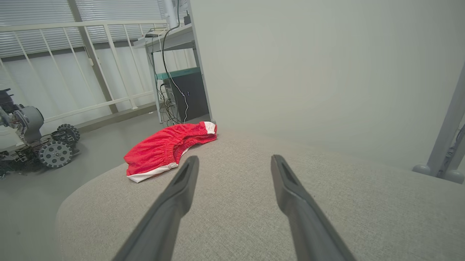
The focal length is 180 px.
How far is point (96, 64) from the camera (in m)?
2.122
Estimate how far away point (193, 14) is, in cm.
86.0
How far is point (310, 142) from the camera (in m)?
0.707
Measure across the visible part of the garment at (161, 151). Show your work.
Physical span: about 25.2 cm
Edge pixels: (127, 169), (215, 125)
Apparent span = sqrt((215 - 127)^2 + (169 - 125)^2) = 98 px
